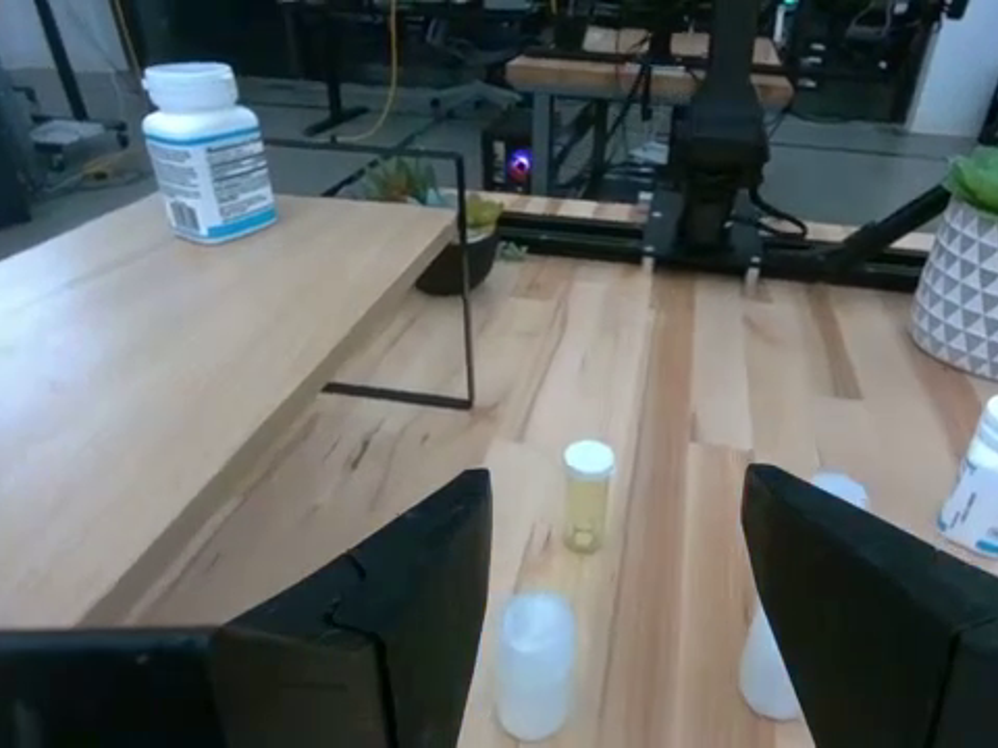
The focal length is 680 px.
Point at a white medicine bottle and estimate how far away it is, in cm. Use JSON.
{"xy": [204, 134], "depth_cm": 33.0}
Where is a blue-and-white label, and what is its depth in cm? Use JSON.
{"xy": [213, 179], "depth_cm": 34.0}
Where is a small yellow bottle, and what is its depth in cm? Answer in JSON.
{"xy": [587, 458], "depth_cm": 35.2}
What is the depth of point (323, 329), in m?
0.28
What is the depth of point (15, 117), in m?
3.15
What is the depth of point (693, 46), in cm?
211.1
